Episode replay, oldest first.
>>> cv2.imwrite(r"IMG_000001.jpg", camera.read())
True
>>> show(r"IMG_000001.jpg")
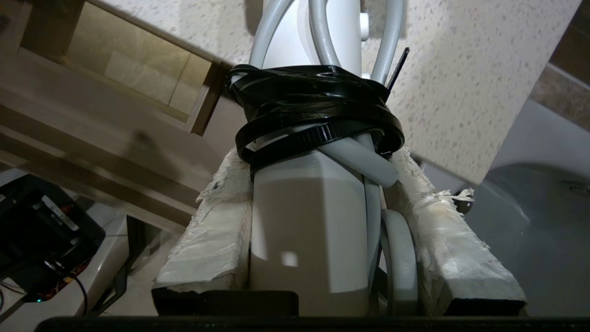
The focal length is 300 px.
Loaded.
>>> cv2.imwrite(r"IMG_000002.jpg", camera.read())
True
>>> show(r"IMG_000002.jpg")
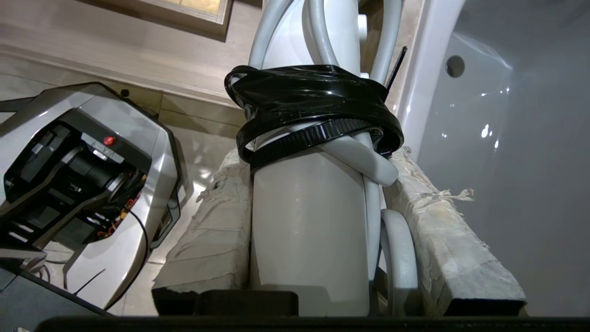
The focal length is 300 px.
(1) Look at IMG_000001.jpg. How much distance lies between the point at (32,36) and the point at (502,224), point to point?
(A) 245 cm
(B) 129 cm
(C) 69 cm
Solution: (B) 129 cm
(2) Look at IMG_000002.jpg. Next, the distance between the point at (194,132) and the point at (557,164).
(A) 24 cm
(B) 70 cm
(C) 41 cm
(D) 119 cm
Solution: (D) 119 cm
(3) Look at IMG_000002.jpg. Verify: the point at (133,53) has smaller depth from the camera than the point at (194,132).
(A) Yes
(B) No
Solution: (A) Yes
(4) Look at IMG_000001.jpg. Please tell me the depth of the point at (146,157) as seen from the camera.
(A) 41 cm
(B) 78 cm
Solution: (B) 78 cm
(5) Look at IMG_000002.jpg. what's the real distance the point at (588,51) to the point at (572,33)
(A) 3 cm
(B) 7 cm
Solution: (B) 7 cm
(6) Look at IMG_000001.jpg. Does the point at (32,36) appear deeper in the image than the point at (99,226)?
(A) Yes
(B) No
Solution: (B) No
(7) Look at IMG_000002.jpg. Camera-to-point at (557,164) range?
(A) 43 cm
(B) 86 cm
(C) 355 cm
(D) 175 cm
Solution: (B) 86 cm
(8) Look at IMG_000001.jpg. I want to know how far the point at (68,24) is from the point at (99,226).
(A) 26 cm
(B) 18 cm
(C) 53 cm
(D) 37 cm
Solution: (C) 53 cm
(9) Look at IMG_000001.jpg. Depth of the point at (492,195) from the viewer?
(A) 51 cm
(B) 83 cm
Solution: (B) 83 cm
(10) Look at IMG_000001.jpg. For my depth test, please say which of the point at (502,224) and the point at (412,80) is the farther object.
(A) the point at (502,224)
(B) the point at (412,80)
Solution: (A) the point at (502,224)
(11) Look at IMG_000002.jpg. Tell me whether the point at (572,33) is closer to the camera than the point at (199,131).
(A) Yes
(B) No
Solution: (A) Yes
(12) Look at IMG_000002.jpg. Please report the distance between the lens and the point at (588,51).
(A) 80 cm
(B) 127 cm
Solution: (A) 80 cm
